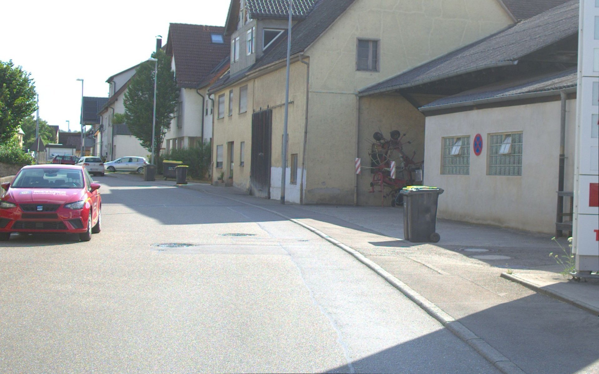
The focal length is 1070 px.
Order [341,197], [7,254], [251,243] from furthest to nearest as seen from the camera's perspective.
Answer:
1. [341,197]
2. [251,243]
3. [7,254]

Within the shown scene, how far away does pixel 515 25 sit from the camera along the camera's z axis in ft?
138

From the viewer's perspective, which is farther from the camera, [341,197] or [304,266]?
[341,197]

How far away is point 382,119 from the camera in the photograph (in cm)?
4084

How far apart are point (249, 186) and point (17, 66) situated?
12.9m

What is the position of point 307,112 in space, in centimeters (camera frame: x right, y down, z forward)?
(38, -275, 4186)

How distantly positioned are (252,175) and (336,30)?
44.4 ft

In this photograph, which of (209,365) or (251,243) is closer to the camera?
(209,365)

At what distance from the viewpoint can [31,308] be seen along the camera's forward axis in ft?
36.8

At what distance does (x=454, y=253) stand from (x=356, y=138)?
21.9 meters

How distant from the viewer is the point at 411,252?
18.4m

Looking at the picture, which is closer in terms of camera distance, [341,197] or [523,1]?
[341,197]

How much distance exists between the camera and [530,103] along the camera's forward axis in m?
24.8

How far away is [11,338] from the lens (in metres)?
9.22

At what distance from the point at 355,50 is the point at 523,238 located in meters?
19.2

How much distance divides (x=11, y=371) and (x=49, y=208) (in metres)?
12.2

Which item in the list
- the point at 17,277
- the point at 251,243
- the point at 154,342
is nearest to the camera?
the point at 154,342

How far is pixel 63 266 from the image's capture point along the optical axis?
1552 cm

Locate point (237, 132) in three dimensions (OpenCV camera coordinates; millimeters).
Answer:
(-3162, -2656, 56420)

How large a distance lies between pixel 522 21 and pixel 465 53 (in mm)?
3768

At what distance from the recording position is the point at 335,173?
40.5 m

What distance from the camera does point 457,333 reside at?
31.5ft

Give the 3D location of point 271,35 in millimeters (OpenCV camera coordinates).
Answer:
(-1207, -6907, 50077)
